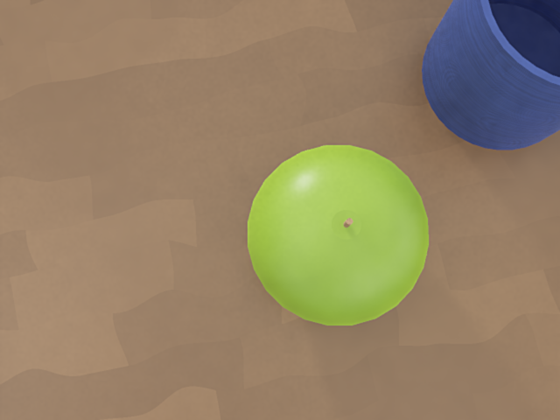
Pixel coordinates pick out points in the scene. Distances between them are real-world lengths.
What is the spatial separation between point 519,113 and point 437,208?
0.225ft

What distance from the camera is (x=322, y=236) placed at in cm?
22.3

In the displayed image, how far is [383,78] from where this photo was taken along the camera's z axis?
311 mm

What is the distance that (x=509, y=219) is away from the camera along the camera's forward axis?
0.299 metres

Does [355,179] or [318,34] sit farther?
[318,34]

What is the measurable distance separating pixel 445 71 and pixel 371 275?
4.45 inches

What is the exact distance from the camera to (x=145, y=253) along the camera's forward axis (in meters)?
0.297

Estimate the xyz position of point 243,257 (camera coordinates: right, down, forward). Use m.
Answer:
(-0.019, 0.025, 0.296)

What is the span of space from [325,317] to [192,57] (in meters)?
0.163

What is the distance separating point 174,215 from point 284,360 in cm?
9.4

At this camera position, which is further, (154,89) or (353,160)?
(154,89)

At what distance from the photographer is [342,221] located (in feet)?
0.732

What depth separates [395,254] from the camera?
0.227 metres

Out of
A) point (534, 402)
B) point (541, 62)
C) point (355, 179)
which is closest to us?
point (355, 179)

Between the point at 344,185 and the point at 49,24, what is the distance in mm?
200

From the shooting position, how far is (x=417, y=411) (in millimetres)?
285

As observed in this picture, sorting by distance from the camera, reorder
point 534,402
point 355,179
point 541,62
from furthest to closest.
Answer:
point 541,62 → point 534,402 → point 355,179

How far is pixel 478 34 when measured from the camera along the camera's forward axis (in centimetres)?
23.1

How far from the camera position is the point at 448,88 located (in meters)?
0.278

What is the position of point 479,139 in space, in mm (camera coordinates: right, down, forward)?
(104, -37, 296)

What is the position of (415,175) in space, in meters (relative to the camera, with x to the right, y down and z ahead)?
(0.072, -0.018, 0.303)

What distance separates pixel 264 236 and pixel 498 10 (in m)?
0.191
